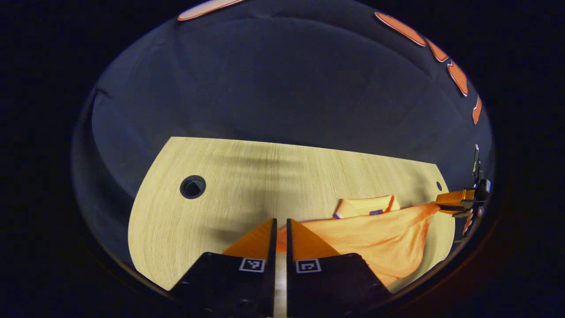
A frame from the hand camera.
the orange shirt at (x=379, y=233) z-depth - 0.19 m
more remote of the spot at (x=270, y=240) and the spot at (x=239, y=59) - the spot at (x=239, y=59)
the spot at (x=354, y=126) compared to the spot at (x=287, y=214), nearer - the spot at (x=287, y=214)
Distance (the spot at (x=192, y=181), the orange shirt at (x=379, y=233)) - 0.39 m
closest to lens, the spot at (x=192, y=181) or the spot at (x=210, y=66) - the spot at (x=210, y=66)
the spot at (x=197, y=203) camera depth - 0.22 m
